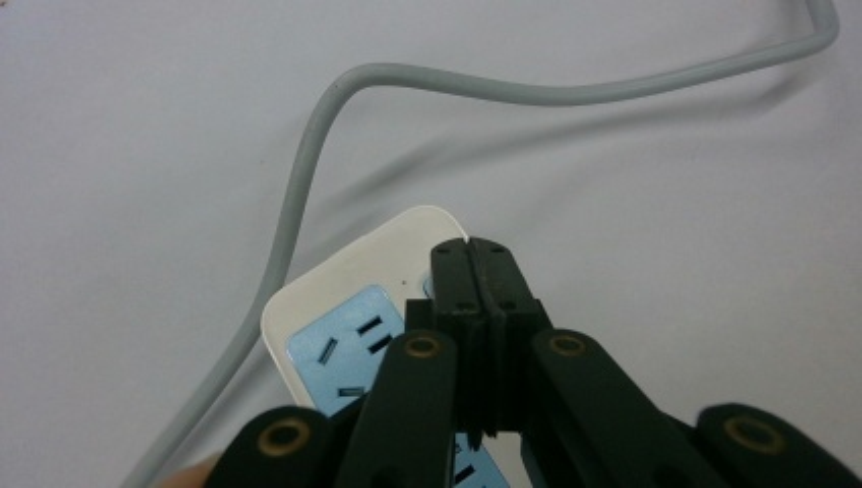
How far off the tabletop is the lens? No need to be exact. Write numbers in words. One hundred sixty-five millimetres
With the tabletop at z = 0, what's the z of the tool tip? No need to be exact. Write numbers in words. Fifty-four millimetres
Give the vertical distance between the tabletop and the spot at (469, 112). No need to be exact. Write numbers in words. Zero millimetres
